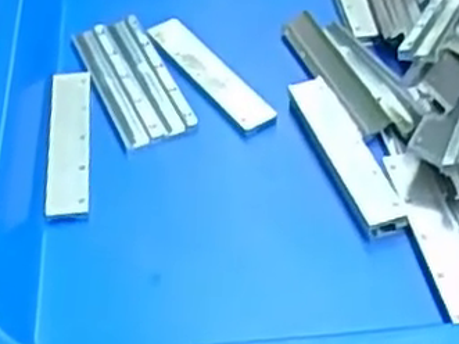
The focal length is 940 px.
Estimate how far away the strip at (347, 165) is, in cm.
38.1
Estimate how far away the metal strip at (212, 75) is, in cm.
41.9
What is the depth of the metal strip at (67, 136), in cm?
38.8
